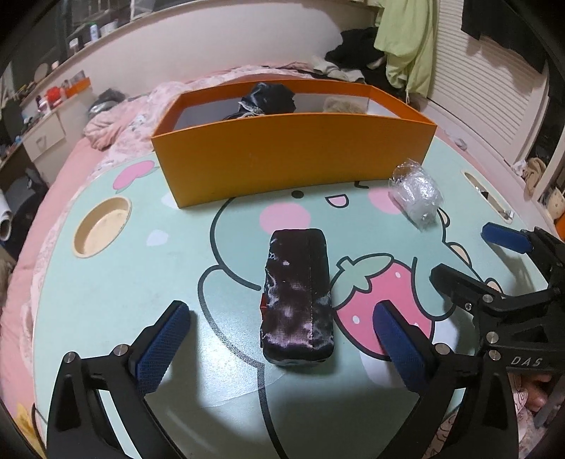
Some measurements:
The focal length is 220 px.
1. what depth is the mint cartoon-print table at 141,282 at
Report lengths in cm. If it isn't there, say 'N/A'.
12.1 cm
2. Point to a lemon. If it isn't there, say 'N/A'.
N/A
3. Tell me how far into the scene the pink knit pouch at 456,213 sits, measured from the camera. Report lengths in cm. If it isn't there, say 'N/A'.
N/A
4. Depth estimate for the spot at pixel 289,351, please. Report lengths in cm.
6.9 cm
